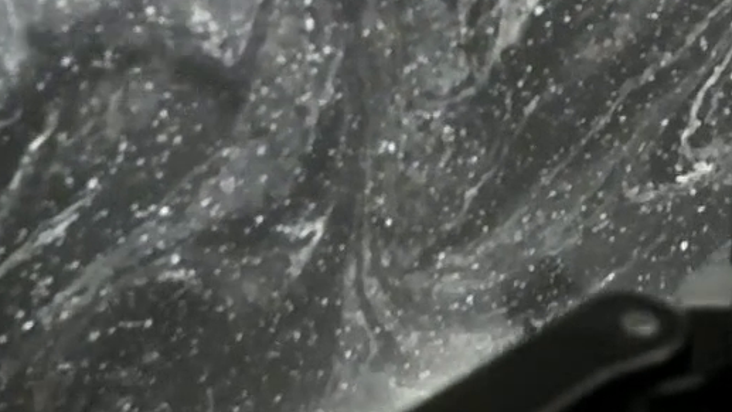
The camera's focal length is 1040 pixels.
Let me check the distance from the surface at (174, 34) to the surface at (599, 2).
10.9 centimeters.
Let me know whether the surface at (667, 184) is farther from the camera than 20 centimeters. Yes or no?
Yes.
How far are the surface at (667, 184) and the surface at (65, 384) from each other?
16.9 centimeters.
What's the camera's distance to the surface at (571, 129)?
28.5 centimeters.
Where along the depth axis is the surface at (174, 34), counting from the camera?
26.5 centimeters.
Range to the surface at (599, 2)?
27.4 centimeters.
